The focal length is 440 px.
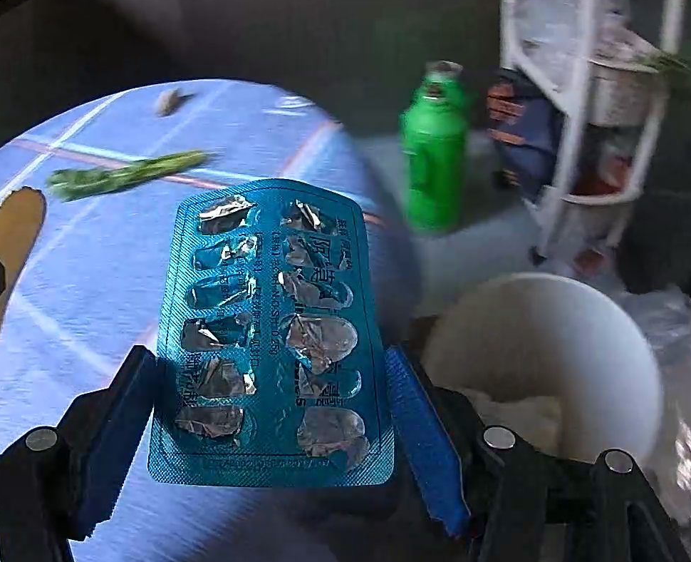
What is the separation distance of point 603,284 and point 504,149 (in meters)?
0.37

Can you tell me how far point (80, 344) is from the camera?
8.93 inches

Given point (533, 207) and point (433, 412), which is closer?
point (433, 412)

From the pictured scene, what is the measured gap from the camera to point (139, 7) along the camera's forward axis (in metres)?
0.89

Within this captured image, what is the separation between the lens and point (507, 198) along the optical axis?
1091 mm

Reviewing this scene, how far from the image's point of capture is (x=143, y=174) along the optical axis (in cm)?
33.0

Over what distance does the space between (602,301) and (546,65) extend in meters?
0.61

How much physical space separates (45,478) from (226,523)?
12.6 cm

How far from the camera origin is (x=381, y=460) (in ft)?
0.39

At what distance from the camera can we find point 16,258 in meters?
0.13

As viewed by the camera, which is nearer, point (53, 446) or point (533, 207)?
point (53, 446)

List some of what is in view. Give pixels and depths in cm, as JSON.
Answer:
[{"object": "white bin", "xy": [567, 331], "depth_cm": 36.2}, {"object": "green bottle", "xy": [434, 152], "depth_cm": 85.4}]

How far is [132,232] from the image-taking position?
0.29 meters

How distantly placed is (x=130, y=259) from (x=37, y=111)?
85.6 centimetres

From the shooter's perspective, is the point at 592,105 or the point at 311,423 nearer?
the point at 311,423

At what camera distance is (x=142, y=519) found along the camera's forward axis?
161 mm

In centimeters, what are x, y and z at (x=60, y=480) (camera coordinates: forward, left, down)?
(6.1, 5.0, 3.8)

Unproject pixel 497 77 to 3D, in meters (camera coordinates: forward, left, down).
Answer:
(0.829, -0.343, -0.424)
